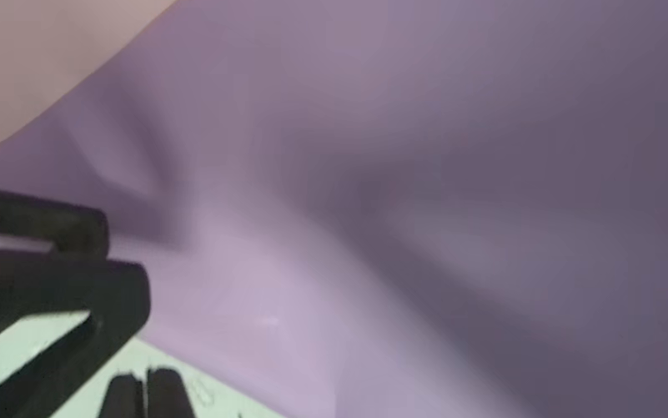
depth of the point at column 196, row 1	13 centimeters.
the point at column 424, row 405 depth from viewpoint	15 centimeters.
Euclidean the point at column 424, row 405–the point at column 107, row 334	7 centimeters.
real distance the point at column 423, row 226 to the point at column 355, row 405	5 centimeters.
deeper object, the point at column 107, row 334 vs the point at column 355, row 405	The point at column 355, row 405.
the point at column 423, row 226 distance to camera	14 centimeters.
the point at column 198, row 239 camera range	15 centimeters.
